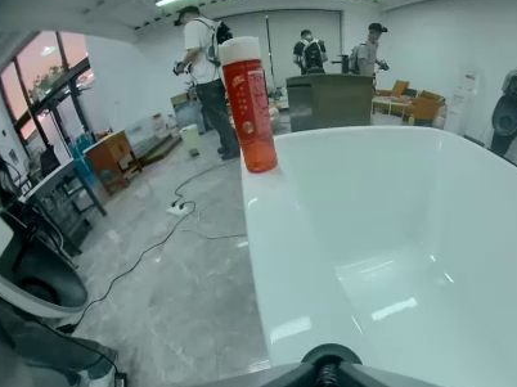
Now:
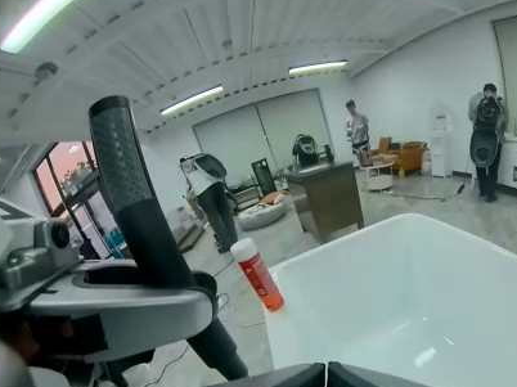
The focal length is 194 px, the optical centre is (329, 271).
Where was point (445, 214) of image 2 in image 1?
hidden
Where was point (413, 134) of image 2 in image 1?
[434, 86]
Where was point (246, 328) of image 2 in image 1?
[211, 240]
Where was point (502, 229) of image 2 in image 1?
hidden
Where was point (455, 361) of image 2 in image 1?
[458, 308]
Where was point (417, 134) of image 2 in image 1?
[438, 87]
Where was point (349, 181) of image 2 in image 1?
[364, 97]
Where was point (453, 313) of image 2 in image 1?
[468, 252]
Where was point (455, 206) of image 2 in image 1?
hidden
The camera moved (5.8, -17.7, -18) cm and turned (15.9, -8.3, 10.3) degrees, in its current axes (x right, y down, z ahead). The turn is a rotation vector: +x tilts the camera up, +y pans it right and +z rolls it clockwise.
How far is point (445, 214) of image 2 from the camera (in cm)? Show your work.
Match in image 1: hidden, so can't triangulate
Depth by eye ≈ 201.9 cm
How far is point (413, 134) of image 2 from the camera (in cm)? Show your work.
Match in image 1: (434, 86)
Lens distortion: too large to triangulate
Depth by eye ≈ 338.4 cm
